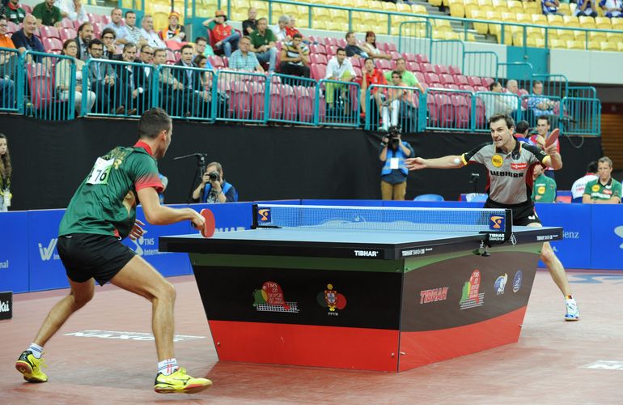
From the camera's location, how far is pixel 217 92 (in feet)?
55.3

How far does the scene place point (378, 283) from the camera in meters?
7.31

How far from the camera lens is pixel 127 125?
15594 mm

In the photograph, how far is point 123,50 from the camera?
619 inches

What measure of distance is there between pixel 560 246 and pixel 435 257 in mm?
8800

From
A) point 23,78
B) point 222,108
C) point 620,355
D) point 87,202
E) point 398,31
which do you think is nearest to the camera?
point 87,202

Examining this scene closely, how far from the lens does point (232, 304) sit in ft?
25.7

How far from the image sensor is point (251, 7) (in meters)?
22.0

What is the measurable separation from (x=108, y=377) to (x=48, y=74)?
7859 millimetres

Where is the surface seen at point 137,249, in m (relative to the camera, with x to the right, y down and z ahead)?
(-2.35, 0.63, 13.64)

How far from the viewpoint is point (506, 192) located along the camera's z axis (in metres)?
10.0

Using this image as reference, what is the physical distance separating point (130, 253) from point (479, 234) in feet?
8.95

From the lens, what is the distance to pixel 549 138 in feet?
30.2

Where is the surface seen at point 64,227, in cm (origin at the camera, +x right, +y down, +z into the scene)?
(-165, 17, 679)

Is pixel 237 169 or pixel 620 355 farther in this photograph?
pixel 237 169

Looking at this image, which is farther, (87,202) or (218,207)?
(218,207)

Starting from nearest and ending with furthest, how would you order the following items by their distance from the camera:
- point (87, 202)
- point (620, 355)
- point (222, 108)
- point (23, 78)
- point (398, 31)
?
point (87, 202), point (620, 355), point (23, 78), point (222, 108), point (398, 31)

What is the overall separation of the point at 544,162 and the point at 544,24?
68.1 ft

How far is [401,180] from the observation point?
1902cm

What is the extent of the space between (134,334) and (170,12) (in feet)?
40.6

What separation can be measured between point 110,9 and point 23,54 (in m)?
6.37

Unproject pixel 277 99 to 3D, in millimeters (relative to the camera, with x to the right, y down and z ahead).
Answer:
(-610, -1831, 18000)
